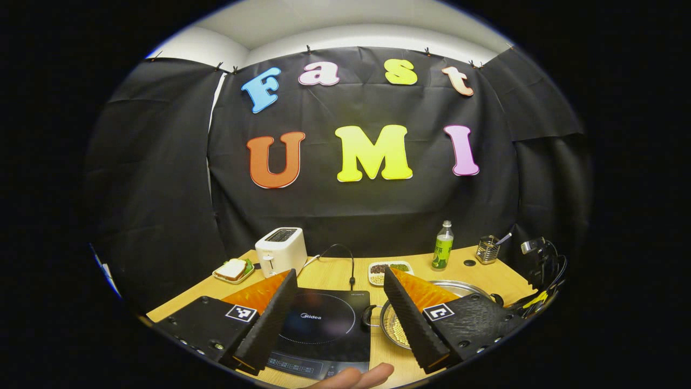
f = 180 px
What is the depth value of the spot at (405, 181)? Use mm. 747 mm
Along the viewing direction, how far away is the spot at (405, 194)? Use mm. 750 mm
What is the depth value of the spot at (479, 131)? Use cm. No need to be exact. 69 cm
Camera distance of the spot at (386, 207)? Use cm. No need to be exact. 76 cm
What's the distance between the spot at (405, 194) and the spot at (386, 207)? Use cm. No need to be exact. 11 cm
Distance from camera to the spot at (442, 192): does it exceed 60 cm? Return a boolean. true
